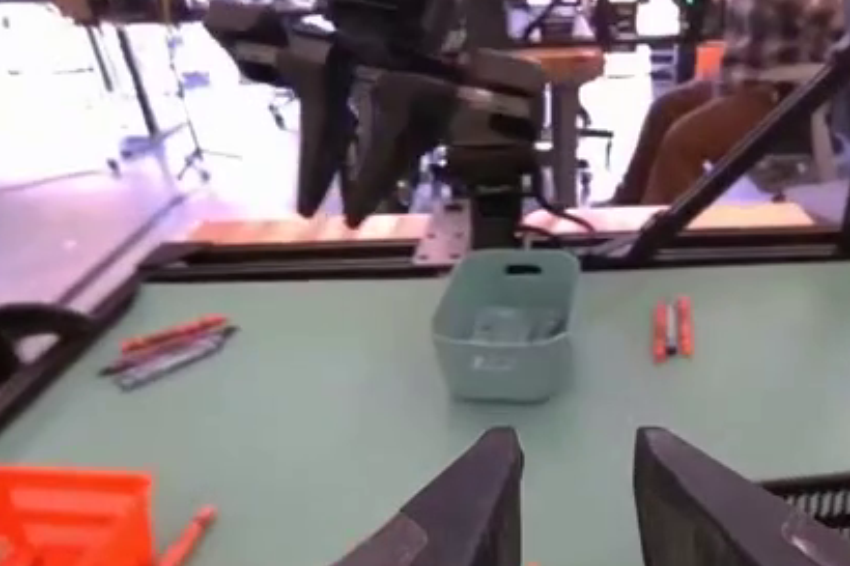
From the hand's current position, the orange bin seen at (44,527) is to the left.
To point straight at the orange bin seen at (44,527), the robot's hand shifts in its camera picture down.
